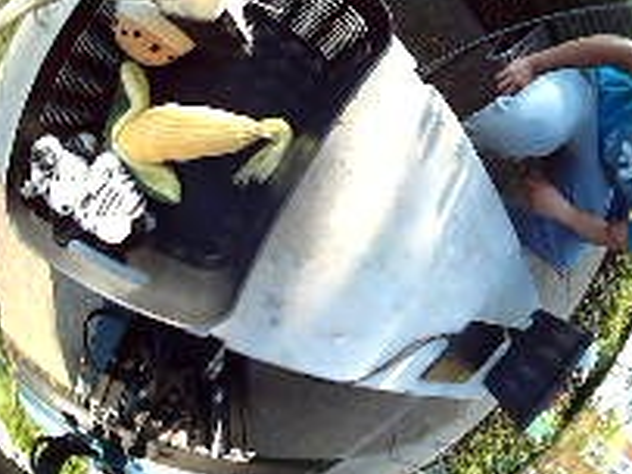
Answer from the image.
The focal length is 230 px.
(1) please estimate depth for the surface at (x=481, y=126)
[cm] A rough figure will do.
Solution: It's about 45 centimeters away.
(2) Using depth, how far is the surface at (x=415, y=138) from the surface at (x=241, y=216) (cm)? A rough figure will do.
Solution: Close to 30 centimeters.
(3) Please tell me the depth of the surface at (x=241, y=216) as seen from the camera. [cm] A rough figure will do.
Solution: The camera is 32 centimeters from the surface at (x=241, y=216).
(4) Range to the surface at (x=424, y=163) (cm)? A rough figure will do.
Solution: It's about 37 centimeters away.
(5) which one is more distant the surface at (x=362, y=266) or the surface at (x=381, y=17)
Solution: The surface at (x=362, y=266).
